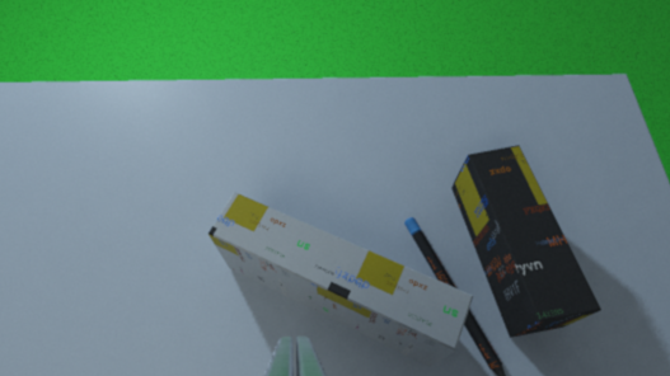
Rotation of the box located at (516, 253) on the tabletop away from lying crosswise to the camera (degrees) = 78
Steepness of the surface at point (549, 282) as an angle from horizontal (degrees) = 0
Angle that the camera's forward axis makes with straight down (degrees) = 28
